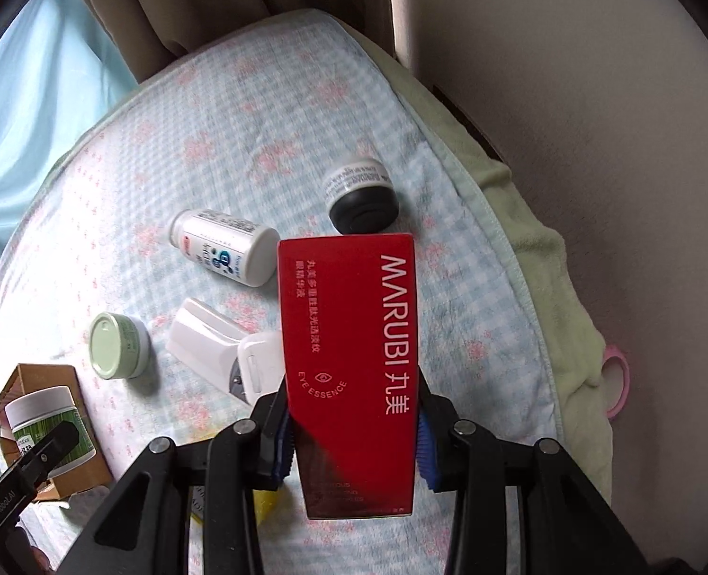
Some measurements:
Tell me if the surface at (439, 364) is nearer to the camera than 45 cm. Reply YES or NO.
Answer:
YES
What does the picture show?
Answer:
A black gripper holds a red MARUBI box above a checked, floral cloth with several small jars and bottles and a white device lying on it, and a cardboard box at the left edge.
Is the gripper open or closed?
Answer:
The gripper is partly open, with its fingers closed around a red box.
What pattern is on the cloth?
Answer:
The cloth has a pale blue and white check with pinkish-red flowers.
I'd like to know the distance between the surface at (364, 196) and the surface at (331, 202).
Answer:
3.1 cm
